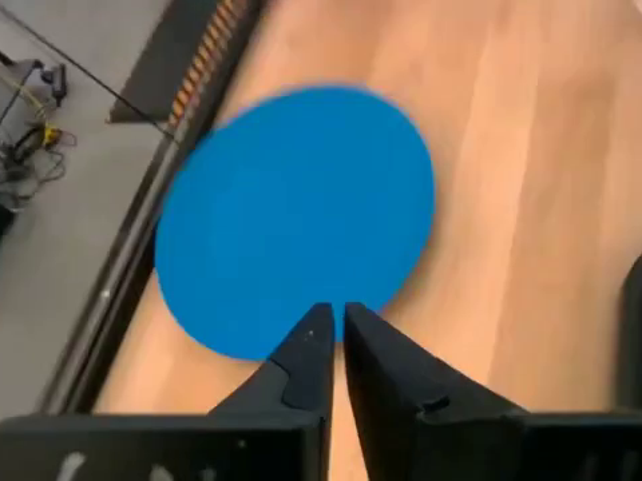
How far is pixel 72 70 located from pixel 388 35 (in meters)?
2.646

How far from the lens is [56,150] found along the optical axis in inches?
86.09

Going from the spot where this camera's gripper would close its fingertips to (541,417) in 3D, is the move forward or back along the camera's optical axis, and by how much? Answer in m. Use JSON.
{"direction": "back", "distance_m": 0.074}

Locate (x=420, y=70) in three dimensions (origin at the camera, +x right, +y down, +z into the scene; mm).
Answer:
(82, -141, 363)

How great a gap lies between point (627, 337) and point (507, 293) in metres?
0.064

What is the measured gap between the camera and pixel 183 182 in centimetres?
41.0

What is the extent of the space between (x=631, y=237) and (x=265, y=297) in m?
0.243

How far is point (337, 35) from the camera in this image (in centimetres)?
41.9

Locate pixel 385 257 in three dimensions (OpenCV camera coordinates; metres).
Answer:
(0.045, 0.012, 0.306)

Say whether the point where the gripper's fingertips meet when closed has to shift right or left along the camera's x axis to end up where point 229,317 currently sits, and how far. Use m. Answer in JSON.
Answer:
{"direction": "left", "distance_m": 0.079}

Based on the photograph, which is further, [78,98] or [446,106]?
[78,98]

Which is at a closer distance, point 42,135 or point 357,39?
point 357,39

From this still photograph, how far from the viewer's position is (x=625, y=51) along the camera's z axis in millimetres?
300

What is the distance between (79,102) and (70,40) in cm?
61.1

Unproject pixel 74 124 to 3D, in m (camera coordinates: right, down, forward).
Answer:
(-1.286, -0.602, 2.200)

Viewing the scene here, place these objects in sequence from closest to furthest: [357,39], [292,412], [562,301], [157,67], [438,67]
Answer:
[292,412] < [562,301] < [438,67] < [357,39] < [157,67]

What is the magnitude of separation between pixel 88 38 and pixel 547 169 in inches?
114.28

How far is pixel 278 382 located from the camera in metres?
0.063

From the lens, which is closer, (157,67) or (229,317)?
(229,317)

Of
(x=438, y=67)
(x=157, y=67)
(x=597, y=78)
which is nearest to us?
(x=597, y=78)

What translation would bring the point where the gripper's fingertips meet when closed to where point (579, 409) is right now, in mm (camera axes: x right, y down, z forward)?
(133, 71, 126)

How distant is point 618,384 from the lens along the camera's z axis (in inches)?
8.92

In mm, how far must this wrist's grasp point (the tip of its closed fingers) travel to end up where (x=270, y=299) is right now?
231

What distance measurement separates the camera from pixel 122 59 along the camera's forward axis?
2238 millimetres

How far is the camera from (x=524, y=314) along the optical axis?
0.866 ft

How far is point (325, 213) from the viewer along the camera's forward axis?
0.345 m

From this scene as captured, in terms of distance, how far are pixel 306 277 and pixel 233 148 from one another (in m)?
0.154
